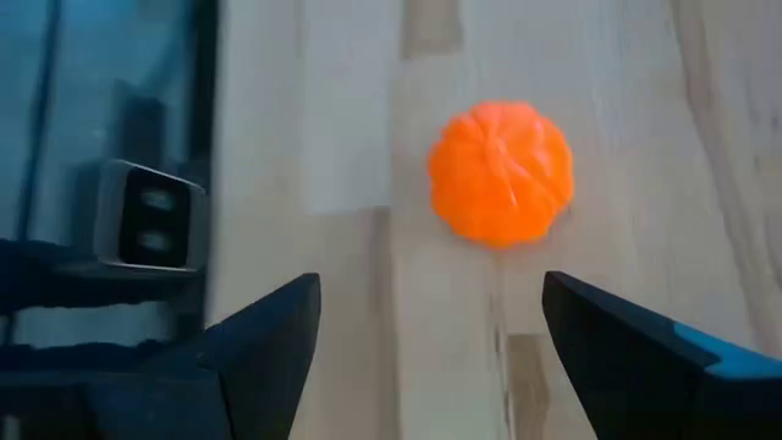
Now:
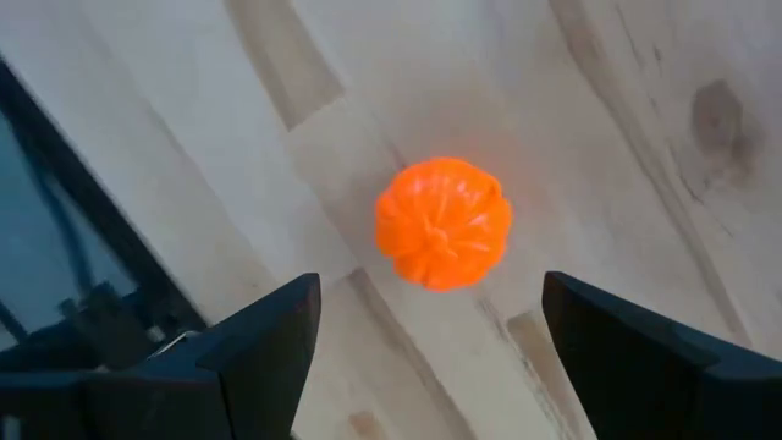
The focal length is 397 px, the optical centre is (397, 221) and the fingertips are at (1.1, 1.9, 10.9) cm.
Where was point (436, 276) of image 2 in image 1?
[479, 204]
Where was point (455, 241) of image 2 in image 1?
[514, 163]
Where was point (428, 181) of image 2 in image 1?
[508, 108]
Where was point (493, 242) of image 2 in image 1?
[550, 192]
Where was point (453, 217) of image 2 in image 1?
[519, 143]
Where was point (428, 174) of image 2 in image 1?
[511, 106]
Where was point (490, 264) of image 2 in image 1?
[537, 227]
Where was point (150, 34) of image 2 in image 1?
out of view
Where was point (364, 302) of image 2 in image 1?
[373, 246]
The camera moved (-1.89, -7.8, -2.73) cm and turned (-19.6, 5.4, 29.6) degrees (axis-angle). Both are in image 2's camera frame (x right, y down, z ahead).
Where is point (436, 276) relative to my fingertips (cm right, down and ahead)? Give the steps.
Match in image 1: (479, 204)
Lens distortion: small
Corrected for the turn = (479, 204) rotated by (19.6, -5.4, -29.6) degrees = (391, 34)
Shift in y = 34 − 276 = -242 px
Pixels from centre = 34 − 221 = -187 px
Depth = (focal length × move down − pixels from centre × move ahead) / shift = (397 × (-7.8) − (-187) × (-2.73)) / (-242) = (-3096.6 − 510.51) / (-242) = -3607.11 / (-242) = 14.9 cm
Right of the camera = (x − centre x) × depth / focal length = (436 − 397) × 14.9 / 397 = 1.5 cm
Down from the camera = (y − centre y) × depth / focal length = (276 − 221) × 14.9 / 397 = 2.1 cm
Offset = (right, down, depth) − fingertips = (1.5, 2.1, 14.9) − (1.1, 1.9, 10.9) = (0.4, 0.2, 4.0) cm
Between the fingers? no
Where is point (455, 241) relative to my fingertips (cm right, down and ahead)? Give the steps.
Match in image 1: (514, 163)
Lens distortion: small
Corrected for the turn = (514, 163) rotated by (19.6, -5.4, -29.6) degrees = (403, -30)
Shift in y = -30 − 241 = -271 px
Pixels from centre = -30 − 221 = -251 px
Depth = (focal length × move down − pixels from centre × move ahead) / shift = (397 × (-7.8) − (-251) × (-2.73)) / (-271) = (-3096.6 − 685.23) / (-271) = -3781.83 / (-271) = 14.0 cm
Right of the camera = (x − centre x) × depth / focal length = (455 − 397) × 14.0 / 397 = 2.0 cm
Down from the camera = (y − centre y) × depth / focal length = (241 − 221) × 14.0 / 397 = 0.7 cm
Offset = (right, down, depth) − fingertips = (2.0, 0.7, 14.0) − (1.1, 1.9, 10.9) = (0.9, -1.2, 3.1) cm
Between the fingers? no
